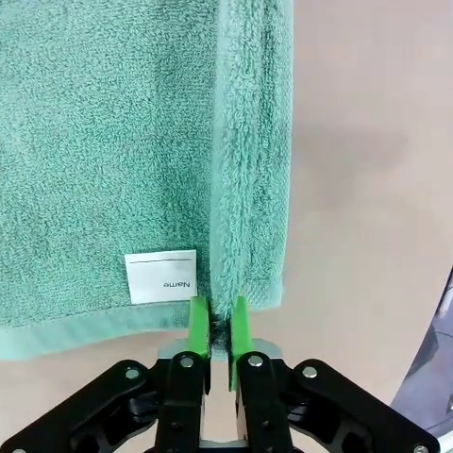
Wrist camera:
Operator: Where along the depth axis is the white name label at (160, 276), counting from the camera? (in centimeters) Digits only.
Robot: 15.0
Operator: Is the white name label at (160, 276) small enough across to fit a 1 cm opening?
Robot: No.
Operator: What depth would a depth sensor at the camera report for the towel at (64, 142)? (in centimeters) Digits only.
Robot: 12.4
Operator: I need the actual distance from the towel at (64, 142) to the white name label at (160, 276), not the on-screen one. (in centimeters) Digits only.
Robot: 7.1
